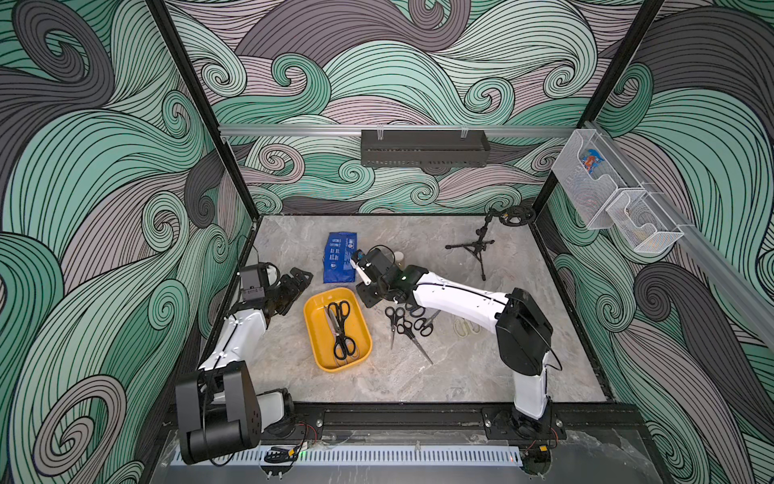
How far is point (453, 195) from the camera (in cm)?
121.4
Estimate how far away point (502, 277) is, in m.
1.04
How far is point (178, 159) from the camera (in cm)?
81.3
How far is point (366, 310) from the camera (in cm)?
96.2
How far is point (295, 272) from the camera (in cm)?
80.5
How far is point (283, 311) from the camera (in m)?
0.81
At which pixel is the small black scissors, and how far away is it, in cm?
(425, 326), 92.3 cm
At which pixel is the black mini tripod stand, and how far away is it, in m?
(523, 216), 0.835 m
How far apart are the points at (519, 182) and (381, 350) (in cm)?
83.4
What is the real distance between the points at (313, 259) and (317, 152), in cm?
38.8
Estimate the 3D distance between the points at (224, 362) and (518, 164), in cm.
110.0
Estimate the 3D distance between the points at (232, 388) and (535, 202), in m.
1.24
